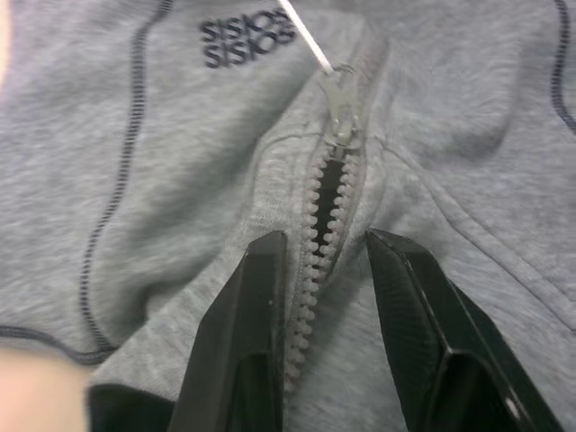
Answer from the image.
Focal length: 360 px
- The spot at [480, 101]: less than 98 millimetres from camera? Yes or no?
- no
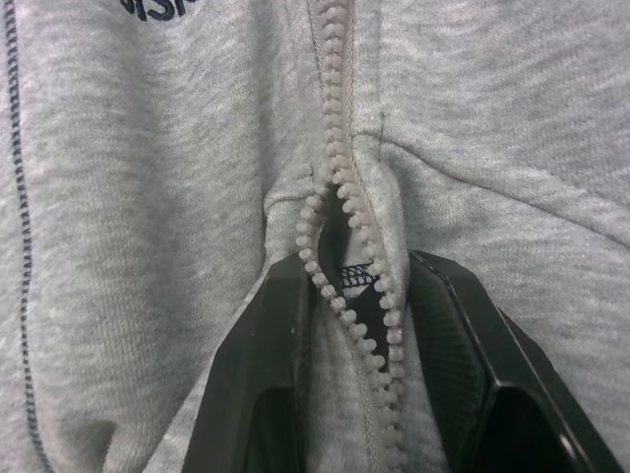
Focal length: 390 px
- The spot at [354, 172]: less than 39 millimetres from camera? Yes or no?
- no
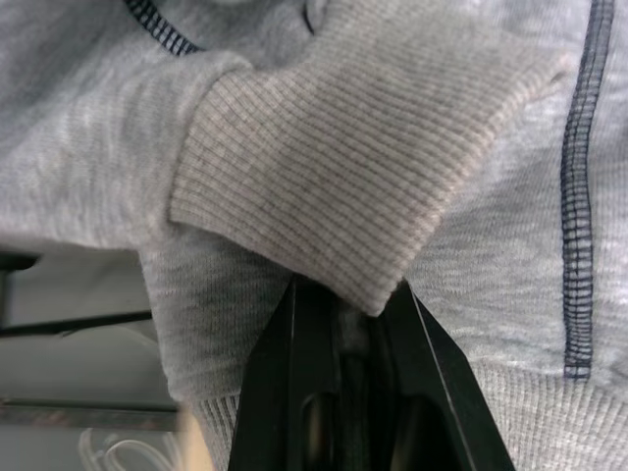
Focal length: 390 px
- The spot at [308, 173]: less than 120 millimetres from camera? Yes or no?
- yes
